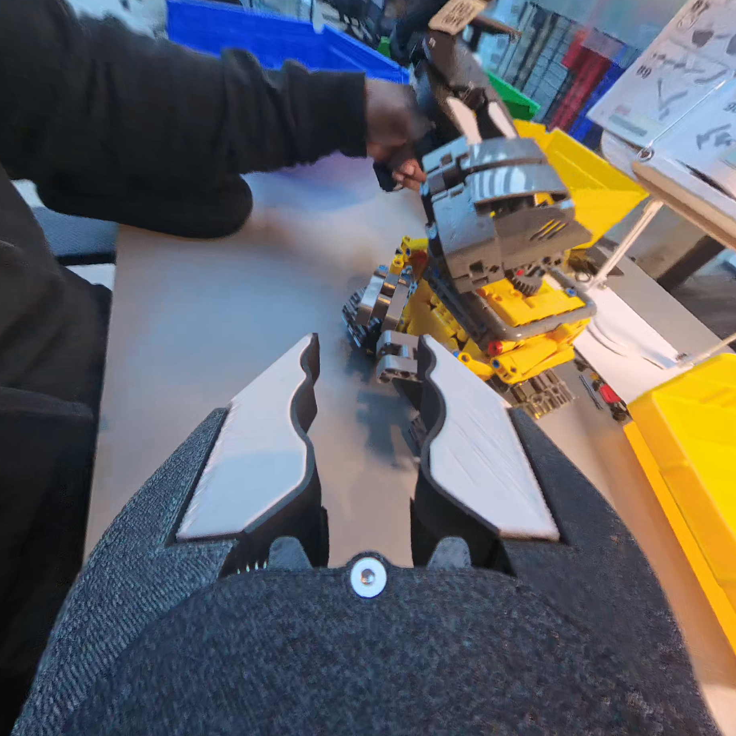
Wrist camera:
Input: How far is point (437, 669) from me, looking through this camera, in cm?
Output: About 4.2 centimeters from the camera.
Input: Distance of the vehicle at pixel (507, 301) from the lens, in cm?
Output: Looks like 19.1 centimeters.
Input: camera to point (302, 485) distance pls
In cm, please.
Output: It's about 7.1 centimeters away.
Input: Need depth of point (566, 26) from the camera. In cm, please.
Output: It's about 383.0 centimeters away.
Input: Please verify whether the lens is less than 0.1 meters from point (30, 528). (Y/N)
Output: N
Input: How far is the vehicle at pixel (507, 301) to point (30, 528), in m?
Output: Looks like 0.271 meters.
